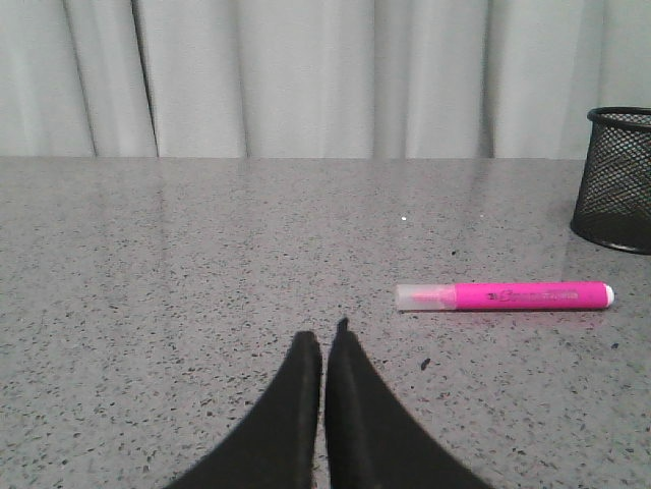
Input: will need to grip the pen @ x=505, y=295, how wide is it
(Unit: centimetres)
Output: approximately 1.6 cm
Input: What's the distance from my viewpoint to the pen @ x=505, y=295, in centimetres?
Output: approximately 30.2 cm
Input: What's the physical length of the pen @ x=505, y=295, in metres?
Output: approximately 0.133 m
